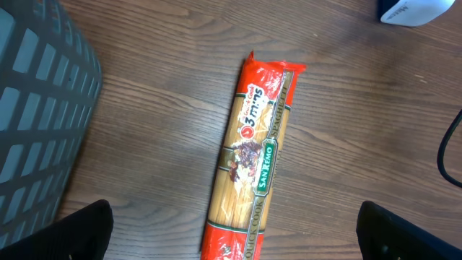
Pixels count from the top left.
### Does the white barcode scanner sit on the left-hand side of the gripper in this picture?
no

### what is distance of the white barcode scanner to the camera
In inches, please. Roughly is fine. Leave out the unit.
15

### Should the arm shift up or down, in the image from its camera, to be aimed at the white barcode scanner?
up

